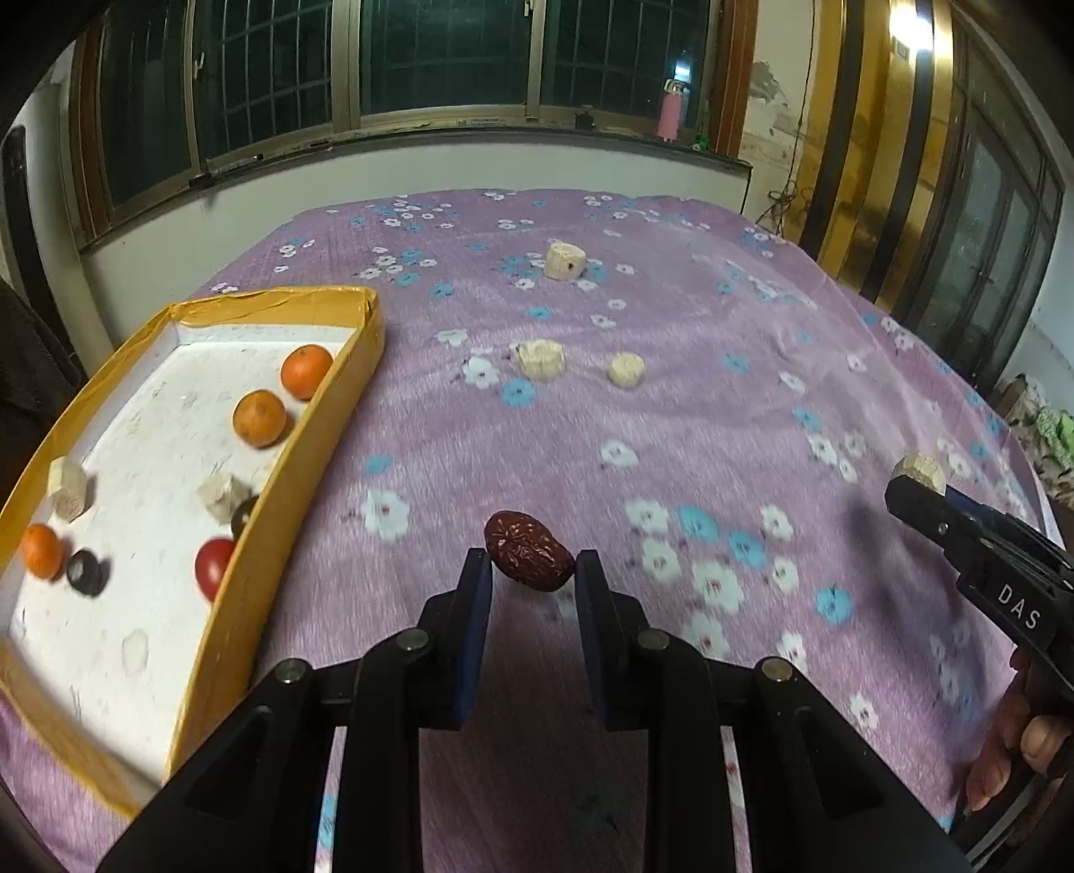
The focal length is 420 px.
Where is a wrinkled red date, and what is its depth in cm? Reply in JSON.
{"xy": [529, 551], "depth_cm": 11.4}
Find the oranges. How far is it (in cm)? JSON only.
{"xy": [259, 418], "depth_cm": 17.9}
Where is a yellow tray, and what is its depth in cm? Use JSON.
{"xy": [296, 471], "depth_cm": 15.1}
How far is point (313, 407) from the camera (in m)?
0.162
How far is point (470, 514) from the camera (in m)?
0.176
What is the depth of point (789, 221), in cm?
114.6
